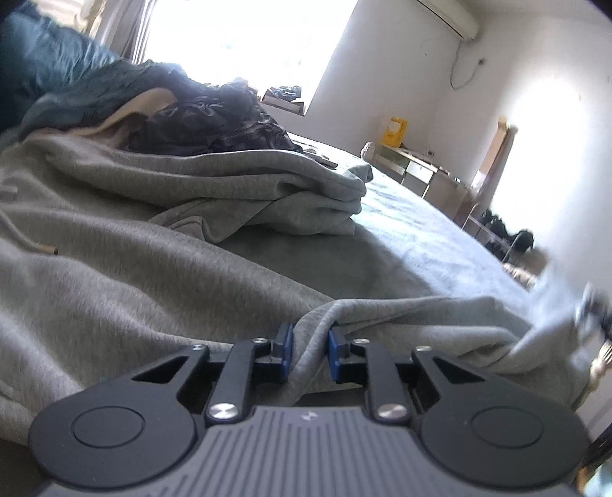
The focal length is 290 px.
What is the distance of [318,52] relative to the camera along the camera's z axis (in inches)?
81.73

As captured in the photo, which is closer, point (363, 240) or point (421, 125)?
point (363, 240)

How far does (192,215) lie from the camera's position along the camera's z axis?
0.239 metres

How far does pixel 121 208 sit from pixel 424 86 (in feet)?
8.912

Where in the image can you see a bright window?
(244, 34)

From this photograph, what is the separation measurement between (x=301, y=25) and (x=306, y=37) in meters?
0.144

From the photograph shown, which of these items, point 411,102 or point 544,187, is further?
point 411,102

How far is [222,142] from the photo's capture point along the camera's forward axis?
466mm

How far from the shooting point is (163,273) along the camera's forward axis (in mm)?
175

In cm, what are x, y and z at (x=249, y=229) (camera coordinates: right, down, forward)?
(-6.7, -3.0, 31.0)

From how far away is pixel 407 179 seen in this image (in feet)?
6.712

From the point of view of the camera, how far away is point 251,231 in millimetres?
310

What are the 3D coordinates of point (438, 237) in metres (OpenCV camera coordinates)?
(0.325, -0.048, 0.662)

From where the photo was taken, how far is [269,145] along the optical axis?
563 millimetres

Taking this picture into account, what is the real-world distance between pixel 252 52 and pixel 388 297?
2770 millimetres

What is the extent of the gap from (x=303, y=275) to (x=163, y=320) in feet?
0.480

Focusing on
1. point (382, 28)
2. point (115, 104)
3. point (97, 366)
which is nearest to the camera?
point (97, 366)

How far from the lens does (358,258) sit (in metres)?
0.359
